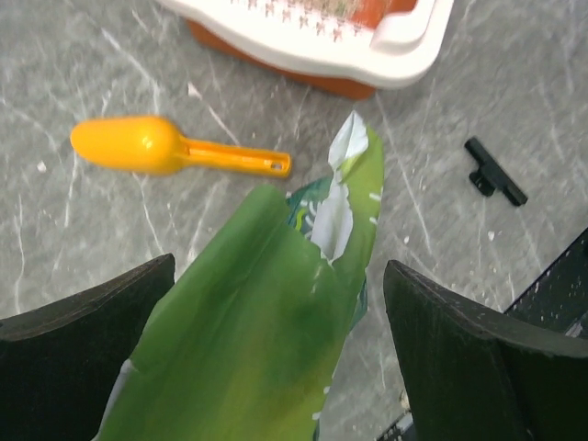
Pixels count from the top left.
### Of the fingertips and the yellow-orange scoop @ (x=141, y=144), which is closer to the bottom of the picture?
The fingertips.

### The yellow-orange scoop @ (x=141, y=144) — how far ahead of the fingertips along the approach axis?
19.9 cm.

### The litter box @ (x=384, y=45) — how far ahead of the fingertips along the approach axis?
23.7 cm.

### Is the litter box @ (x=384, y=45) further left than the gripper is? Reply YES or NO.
NO.

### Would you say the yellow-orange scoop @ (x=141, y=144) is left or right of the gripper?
Left.

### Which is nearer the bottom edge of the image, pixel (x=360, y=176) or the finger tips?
The finger tips.

